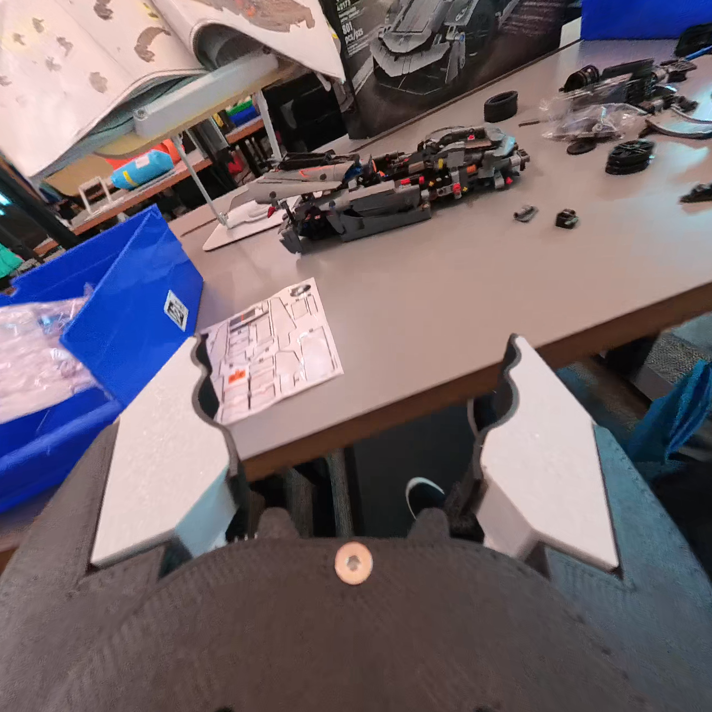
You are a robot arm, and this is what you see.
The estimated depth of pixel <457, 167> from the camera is 30.6 centimetres.
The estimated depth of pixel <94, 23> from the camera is 35.2 centimetres.
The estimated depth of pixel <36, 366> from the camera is 24.8 centimetres.
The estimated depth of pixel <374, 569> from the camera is 4.9 centimetres.
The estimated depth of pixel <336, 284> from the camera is 30.2 centimetres.
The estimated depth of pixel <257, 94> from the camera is 43.5 centimetres.
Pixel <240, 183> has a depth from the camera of 204.8 centimetres.
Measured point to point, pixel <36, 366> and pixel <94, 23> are 41.5 centimetres apart.
